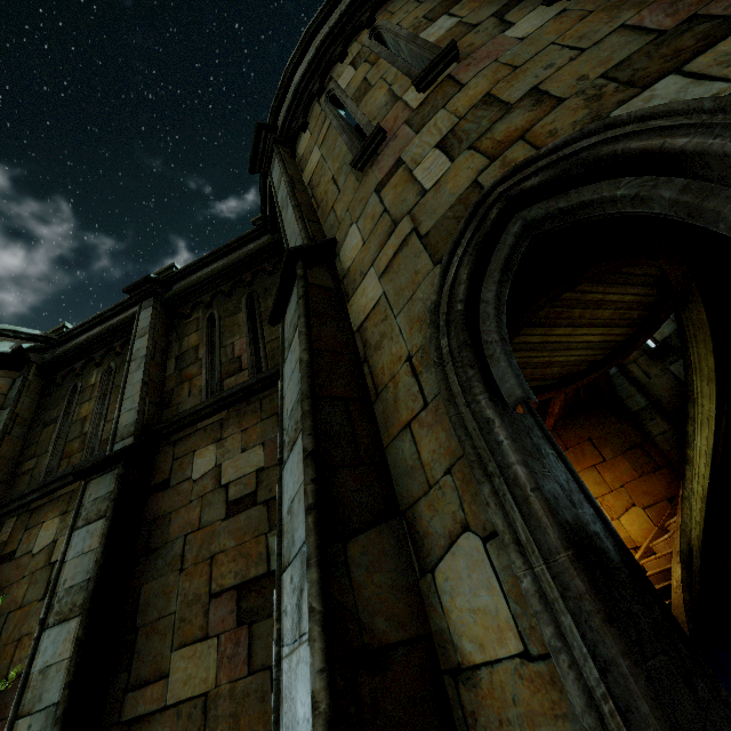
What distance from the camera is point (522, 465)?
1730 millimetres

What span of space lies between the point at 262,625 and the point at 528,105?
5.30 m

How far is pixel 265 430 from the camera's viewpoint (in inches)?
217

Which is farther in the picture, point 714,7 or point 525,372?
point 525,372

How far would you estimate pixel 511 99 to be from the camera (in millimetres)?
2873

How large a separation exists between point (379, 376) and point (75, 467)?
655cm

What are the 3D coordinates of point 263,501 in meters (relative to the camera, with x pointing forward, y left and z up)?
(4.75, 1.33, -1.77)

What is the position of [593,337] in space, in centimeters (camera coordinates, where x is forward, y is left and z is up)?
(701, -437, 54)

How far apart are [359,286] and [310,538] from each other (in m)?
2.49

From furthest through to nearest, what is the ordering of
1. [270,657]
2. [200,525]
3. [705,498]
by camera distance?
[705,498] → [200,525] → [270,657]

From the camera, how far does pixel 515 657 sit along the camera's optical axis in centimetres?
159

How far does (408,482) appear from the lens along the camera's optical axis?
8.00ft

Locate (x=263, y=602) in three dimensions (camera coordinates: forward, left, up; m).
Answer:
(3.97, 1.11, -2.57)

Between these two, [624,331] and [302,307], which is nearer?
[302,307]

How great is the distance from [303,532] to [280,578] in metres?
0.61

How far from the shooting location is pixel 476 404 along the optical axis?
2.06 metres

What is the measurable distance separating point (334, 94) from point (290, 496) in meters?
6.03

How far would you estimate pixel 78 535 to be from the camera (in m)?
4.91

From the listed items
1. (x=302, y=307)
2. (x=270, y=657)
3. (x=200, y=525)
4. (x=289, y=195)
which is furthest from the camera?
(x=289, y=195)

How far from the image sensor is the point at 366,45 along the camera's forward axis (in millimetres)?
5273

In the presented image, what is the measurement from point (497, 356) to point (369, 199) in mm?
2567

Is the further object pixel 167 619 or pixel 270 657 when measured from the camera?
pixel 167 619

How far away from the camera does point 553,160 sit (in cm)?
226
